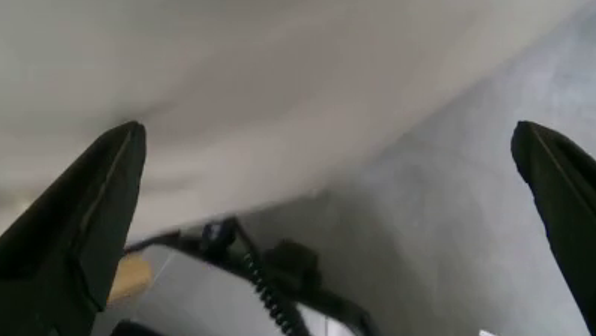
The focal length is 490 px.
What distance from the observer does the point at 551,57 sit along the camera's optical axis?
2.119ft

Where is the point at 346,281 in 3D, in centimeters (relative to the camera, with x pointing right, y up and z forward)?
(7.1, -16.5, 72.3)

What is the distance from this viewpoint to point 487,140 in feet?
2.21

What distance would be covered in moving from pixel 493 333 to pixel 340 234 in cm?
24.5

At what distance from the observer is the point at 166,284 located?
52.9 centimetres

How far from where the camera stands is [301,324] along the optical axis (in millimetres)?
485

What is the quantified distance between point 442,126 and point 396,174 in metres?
0.09

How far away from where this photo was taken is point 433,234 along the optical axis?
0.69m

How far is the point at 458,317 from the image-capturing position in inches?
26.91

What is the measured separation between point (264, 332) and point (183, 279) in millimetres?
103

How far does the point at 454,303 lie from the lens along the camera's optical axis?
683mm

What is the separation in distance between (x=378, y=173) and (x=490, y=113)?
17.6cm

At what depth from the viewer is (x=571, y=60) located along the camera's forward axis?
0.64 meters

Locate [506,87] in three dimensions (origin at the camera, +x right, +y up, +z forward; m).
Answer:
(0.287, 0.110, 0.667)

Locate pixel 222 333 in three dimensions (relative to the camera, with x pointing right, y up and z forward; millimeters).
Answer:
(-78, -170, 510)

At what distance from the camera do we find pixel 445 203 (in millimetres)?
686

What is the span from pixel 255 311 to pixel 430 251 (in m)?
0.30

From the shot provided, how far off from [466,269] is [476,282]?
22 millimetres
